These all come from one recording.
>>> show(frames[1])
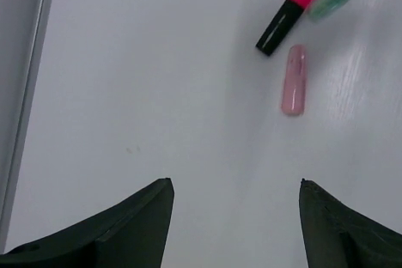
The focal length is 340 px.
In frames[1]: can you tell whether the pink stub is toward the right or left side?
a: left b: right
b
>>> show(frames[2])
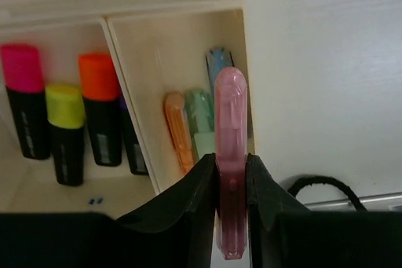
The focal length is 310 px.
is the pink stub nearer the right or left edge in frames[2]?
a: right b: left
b
